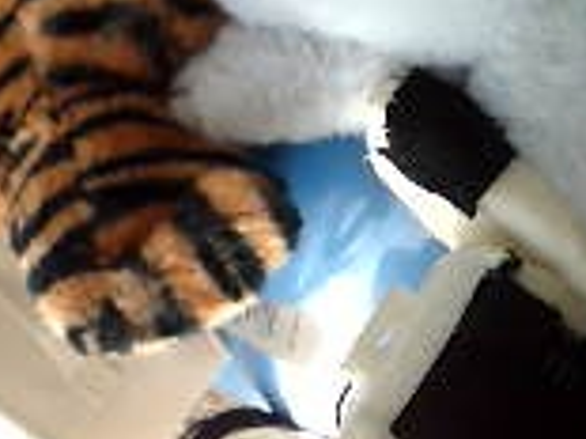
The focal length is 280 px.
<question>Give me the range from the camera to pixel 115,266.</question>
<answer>0.051 m</answer>
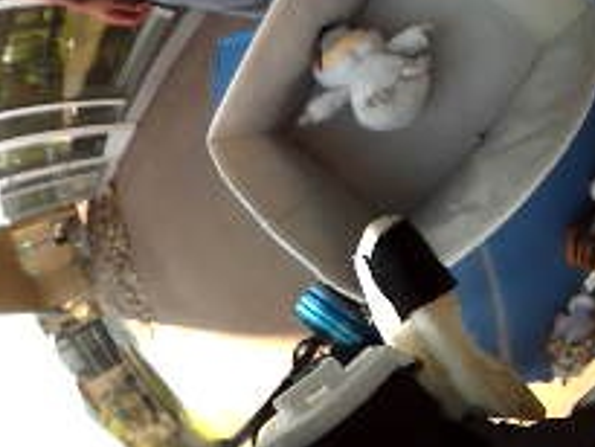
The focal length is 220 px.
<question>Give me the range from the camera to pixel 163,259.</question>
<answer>2.712 m</answer>
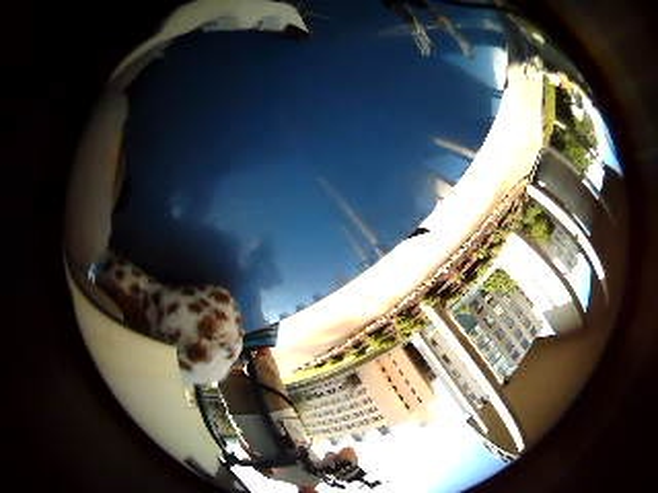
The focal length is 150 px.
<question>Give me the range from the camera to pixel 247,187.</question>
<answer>0.083 m</answer>
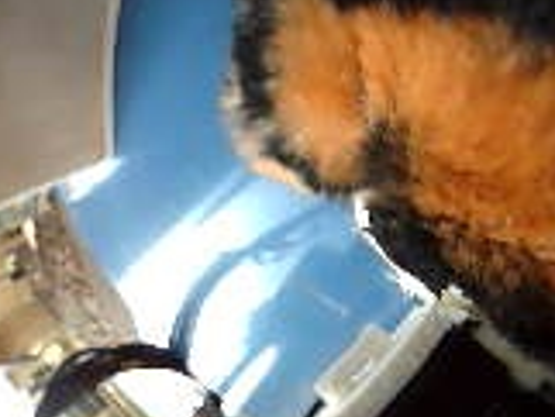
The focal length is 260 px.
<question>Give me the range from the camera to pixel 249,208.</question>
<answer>0.114 m</answer>
